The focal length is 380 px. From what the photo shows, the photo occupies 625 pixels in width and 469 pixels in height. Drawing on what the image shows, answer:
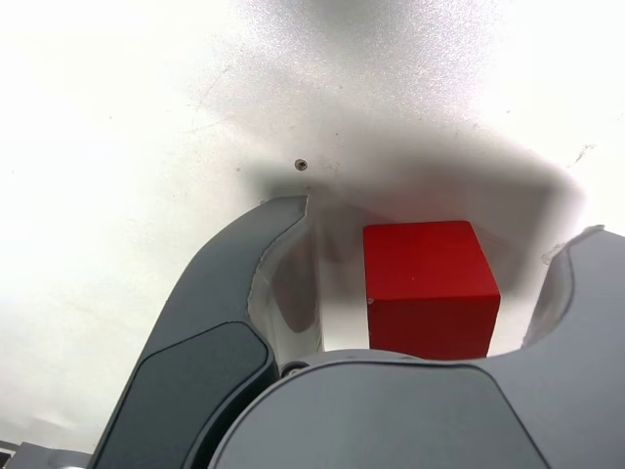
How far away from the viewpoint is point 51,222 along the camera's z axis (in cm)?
16.3

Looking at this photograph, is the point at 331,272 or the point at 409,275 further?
the point at 331,272

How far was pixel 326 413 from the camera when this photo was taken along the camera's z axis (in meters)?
0.057

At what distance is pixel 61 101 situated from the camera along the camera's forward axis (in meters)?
0.129

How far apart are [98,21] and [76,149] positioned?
0.048 metres

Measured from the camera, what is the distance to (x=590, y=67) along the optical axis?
0.361 feet

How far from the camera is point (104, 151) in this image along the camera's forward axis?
0.140m

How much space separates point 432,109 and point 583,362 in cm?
8.5

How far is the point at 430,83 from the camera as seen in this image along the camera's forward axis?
0.116 metres

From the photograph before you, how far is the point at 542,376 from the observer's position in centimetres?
5.9

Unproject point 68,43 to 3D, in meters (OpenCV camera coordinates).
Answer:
(-0.075, -0.060, 0.118)

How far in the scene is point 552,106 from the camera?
11.7 centimetres

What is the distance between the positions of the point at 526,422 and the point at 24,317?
240 millimetres

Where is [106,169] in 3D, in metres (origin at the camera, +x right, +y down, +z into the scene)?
(-0.077, -0.025, 0.144)

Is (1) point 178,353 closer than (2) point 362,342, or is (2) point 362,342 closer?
(1) point 178,353

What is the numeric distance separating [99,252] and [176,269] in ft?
0.116

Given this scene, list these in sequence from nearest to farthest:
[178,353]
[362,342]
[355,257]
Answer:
[178,353] < [355,257] < [362,342]

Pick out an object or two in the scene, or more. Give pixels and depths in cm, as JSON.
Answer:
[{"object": "red cube", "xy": [431, 288], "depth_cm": 11.5}]
